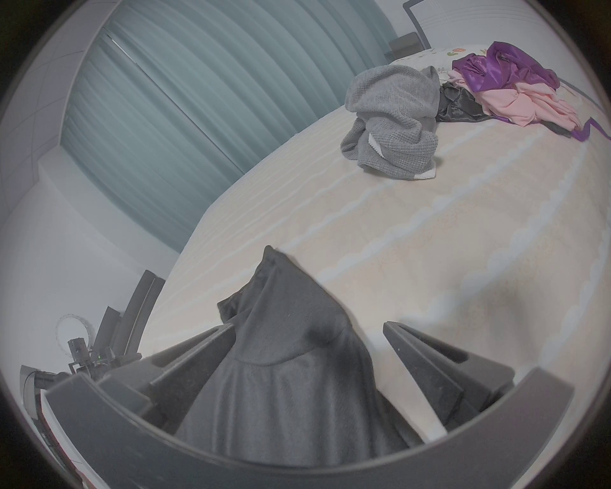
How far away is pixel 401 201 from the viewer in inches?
6.48

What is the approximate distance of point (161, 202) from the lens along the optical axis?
148.7 cm

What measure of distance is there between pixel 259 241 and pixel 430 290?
26.8 cm

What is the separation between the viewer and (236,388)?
5.19 inches

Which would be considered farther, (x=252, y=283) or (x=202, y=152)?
(x=202, y=152)

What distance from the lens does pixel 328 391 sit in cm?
9.4

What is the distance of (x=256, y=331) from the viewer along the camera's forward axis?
0.164 metres

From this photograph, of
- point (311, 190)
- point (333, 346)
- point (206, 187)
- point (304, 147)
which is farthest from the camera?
point (206, 187)

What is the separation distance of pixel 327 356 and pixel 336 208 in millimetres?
178

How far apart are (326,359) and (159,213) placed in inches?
92.89

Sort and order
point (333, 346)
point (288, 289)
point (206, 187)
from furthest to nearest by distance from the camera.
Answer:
1. point (206, 187)
2. point (288, 289)
3. point (333, 346)

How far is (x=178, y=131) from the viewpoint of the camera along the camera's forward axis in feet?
3.323

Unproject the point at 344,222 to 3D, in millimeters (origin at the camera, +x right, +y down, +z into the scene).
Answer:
(48, -27, 199)

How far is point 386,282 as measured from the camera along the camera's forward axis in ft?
0.420

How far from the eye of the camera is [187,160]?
1.215m

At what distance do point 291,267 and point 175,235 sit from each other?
2.404 metres

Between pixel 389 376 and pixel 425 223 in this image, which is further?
pixel 425 223

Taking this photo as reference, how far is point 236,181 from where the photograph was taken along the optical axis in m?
1.060

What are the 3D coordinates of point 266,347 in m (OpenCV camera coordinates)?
(-0.039, 0.102, 0.145)

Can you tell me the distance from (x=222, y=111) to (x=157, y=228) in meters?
1.746

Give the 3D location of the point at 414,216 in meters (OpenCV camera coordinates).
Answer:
(0.109, -0.029, 0.146)

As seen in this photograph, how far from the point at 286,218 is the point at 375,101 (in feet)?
0.754

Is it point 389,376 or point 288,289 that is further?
point 288,289
